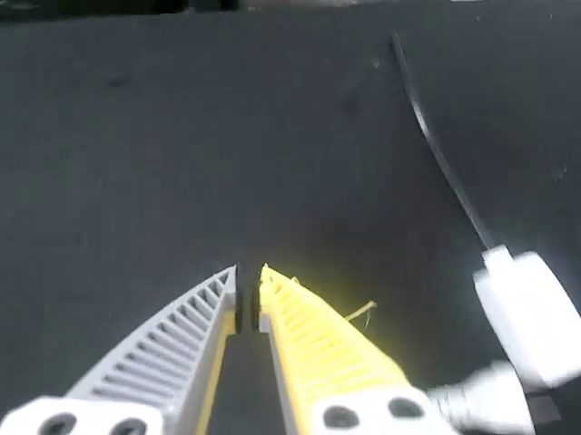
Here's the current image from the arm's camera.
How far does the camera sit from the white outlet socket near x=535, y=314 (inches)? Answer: 7.1 inches
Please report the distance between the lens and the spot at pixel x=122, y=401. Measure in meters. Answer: 0.076 meters
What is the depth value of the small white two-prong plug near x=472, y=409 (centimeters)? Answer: 17.0 centimeters
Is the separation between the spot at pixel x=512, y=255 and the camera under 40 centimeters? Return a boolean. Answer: True
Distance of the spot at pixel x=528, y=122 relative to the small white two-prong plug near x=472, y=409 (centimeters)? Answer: 13.8 centimeters
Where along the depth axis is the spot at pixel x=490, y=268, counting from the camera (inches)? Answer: 7.3 inches
